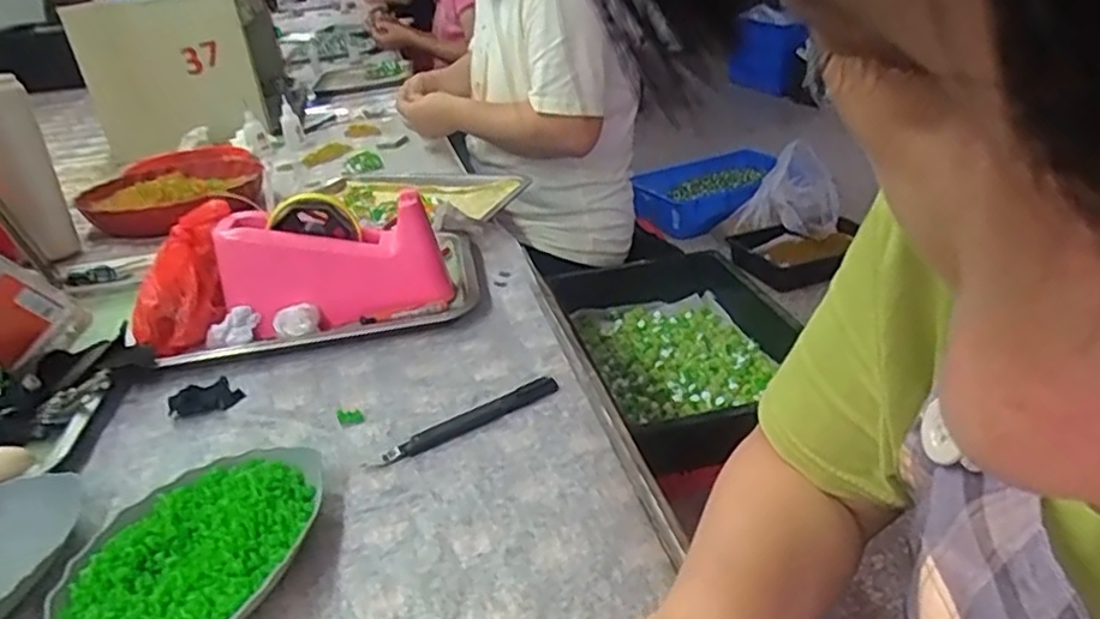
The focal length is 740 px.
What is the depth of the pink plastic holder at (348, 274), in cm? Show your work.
Opposite edges: (220, 280), (438, 242)
Actual size ≈ 20.3 cm
Size in the image = √((438 − 220)² + (280 − 242)²) = 221 px
Depth = focal length × actual size / size in the image = 740 × 20.3 / 221 = 68.0 cm
